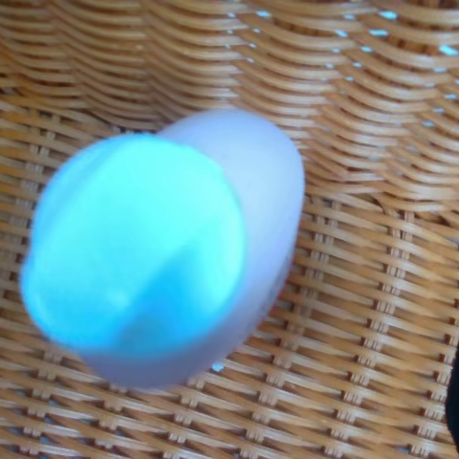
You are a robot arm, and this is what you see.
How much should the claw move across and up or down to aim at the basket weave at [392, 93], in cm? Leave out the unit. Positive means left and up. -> [-4.0, 5.2]
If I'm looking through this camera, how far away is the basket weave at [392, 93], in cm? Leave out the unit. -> 14.0
